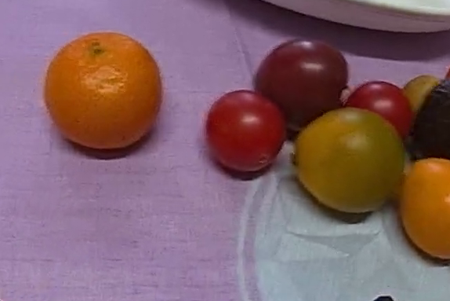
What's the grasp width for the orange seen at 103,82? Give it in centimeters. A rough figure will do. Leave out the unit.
4
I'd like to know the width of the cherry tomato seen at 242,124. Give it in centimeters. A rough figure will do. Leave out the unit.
3
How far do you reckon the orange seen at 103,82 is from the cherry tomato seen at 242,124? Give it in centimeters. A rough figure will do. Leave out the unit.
5
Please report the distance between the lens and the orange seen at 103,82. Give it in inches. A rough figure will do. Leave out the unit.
7
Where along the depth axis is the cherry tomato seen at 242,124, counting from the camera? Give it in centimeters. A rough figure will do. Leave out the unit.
17
